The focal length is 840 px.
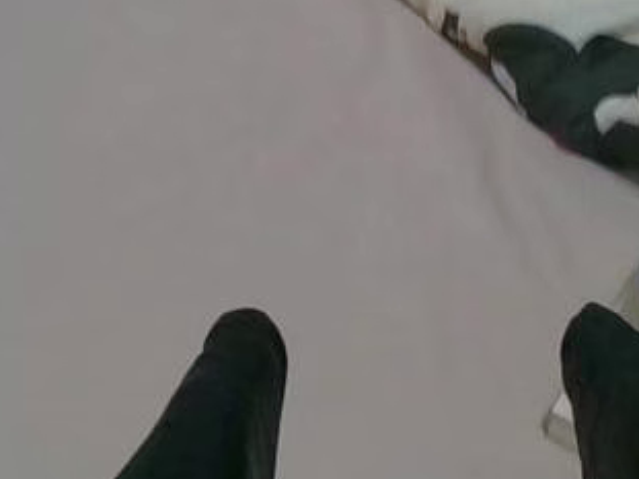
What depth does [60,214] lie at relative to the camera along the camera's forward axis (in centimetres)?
54.1

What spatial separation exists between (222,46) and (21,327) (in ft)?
0.91

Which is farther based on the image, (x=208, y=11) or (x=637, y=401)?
(x=208, y=11)

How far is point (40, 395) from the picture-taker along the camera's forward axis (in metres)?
0.45

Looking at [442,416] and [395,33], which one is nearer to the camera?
[442,416]

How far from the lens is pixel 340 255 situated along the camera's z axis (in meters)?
0.50

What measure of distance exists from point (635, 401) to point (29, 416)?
41.1 cm

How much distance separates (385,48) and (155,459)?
1.901 feet

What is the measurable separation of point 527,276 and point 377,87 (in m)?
0.19

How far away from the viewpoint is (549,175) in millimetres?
522

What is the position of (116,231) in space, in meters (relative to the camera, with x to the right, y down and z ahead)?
(-0.125, -0.005, 0.526)

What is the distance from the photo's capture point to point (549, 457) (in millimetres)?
401

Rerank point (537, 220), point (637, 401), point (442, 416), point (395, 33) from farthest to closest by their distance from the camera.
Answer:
point (395, 33) > point (537, 220) > point (442, 416) > point (637, 401)

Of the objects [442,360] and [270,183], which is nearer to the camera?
[442,360]

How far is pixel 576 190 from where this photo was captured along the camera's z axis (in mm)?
512

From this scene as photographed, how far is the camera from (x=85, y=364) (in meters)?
0.46

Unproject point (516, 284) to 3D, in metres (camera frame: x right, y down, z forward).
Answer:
(0.112, 0.025, 0.470)

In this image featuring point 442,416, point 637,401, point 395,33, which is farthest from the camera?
point 395,33

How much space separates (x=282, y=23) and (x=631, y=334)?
594 mm

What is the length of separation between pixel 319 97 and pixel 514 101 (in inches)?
5.38

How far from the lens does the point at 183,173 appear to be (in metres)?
0.55

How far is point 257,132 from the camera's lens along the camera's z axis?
0.57 m

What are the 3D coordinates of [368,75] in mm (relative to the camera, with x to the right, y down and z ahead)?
(36, -120, 605)
